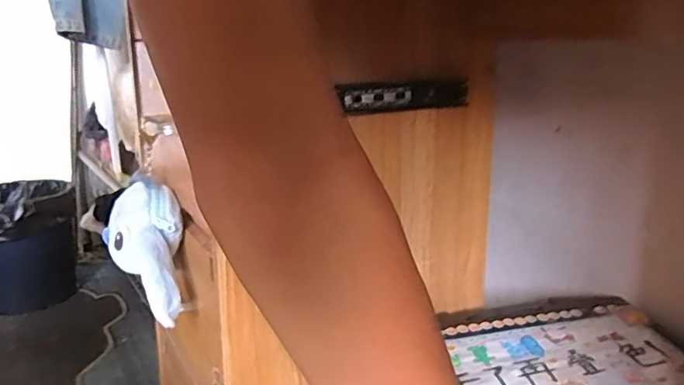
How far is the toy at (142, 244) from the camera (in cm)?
57.5
